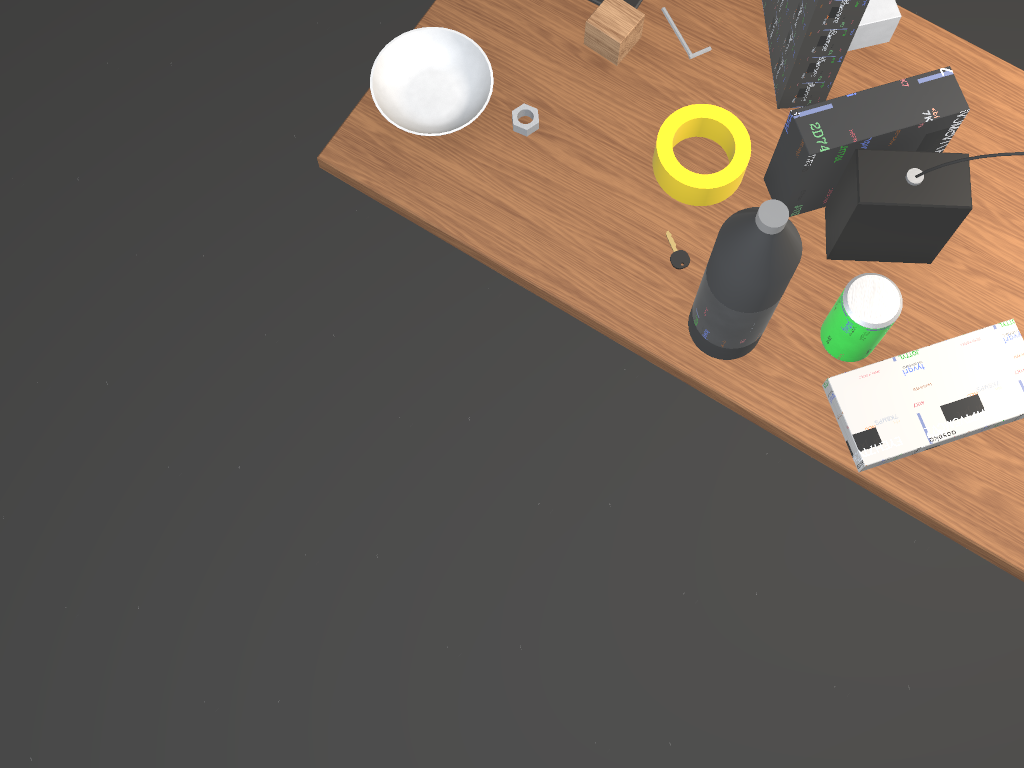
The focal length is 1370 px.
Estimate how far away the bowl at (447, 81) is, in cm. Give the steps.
Physical size: about 15.1 cm
Endpoints: (370, 81), (492, 81)
Apparent size = 492 - 370 = 122 px
Depth = focal length * physical size / apparent size = 1370 * 15.1 / 122 = 169.6 cm
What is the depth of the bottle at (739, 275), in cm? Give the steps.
Physical size: about 8.4 cm
Endpoints: (709, 260), (781, 296)
Apparent size = sqrt((781 - 709)^2 + (296 - 260)^2) = 80 px
Depth = focal length * physical size / apparent size = 1370 * 8.4 / 80 = 143.8 cm
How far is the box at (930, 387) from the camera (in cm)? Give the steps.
Physical size: about 11.4 cm
Endpoints: (918, 349), (949, 442)
Apparent size = sqrt((949 - 918)^2 + (442 - 349)^2) = 98 px
Depth = focal length * physical size / apparent size = 1370 * 11.4 / 98 = 159.4 cm
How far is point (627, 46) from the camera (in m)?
1.716
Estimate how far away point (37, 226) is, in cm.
236.7
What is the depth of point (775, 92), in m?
1.717
